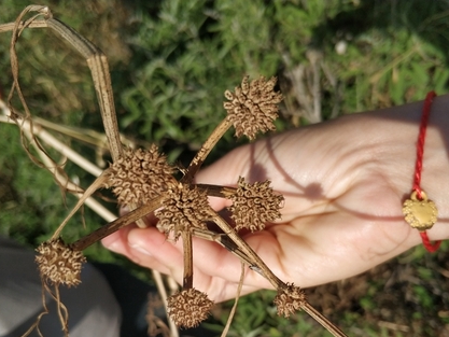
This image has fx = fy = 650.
* **the gold charm on bracelet at (420, 211) est. width:** 0.5 inches
* **lens-to-red string bracelet at (419, 198) distance:** 9.8 inches
* **range to the gold charm on bracelet at (420, 211):** 9.7 inches
* **the red string bracelet at (419, 198) major axis length:** 2.3 inches
